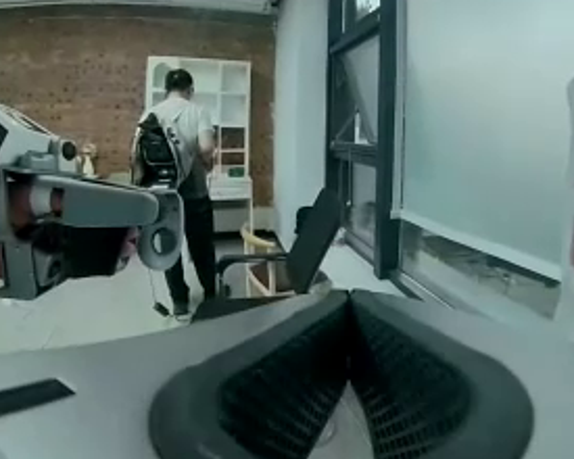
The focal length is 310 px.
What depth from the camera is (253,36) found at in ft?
9.959

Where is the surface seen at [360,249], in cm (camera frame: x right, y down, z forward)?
(49.9, 14.8, 218.8)

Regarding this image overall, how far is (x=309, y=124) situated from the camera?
8.049ft

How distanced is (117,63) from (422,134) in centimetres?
310.7

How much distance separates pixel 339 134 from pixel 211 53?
5.815 feet

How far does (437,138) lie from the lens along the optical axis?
1.288 metres

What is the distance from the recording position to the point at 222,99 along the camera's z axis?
3037mm

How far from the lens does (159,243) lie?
0.909 ft

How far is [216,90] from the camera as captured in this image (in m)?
2.991

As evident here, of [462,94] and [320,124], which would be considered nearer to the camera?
[462,94]

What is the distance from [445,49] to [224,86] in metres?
2.425

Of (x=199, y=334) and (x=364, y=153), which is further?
(x=364, y=153)

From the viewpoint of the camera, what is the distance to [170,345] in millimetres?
80

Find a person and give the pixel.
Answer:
(176, 161)

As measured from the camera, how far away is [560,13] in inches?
21.97

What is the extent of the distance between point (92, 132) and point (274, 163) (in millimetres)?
1940

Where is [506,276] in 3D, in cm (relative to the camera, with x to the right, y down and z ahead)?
(86.9, 23.8, 112.3)

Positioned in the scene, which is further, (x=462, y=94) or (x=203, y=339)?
(x=462, y=94)
